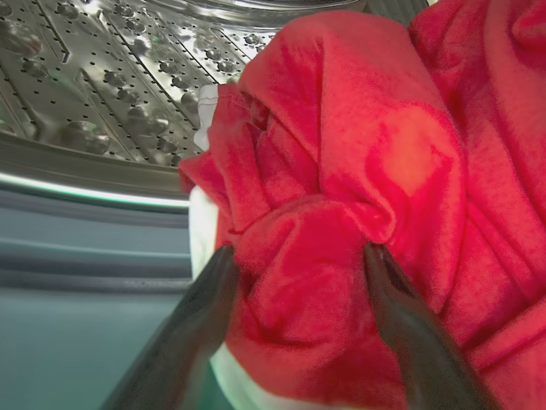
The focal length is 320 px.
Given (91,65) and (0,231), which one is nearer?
(0,231)

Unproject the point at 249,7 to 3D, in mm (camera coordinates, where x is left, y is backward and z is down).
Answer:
(22, -326, -193)

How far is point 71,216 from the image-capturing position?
0.111 m

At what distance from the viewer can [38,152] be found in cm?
12.2

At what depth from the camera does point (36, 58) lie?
0.237 meters

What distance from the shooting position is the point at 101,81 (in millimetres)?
252

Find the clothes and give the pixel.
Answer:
(419, 163)

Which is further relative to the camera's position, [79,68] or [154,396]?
[79,68]

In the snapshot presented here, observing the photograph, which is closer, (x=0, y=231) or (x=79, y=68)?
(x=0, y=231)

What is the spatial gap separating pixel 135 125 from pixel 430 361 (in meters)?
0.241

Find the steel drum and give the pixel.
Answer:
[54,64]

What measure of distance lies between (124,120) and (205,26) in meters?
0.137

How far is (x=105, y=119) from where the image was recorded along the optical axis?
0.237 m

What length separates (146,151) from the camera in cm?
23.5

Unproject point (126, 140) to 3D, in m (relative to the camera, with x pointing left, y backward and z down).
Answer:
(0.100, -0.235, -0.044)

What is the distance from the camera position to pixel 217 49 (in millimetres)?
308

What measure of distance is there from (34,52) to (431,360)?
0.297m

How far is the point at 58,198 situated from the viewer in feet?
0.367

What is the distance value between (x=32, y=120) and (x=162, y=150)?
7.6cm
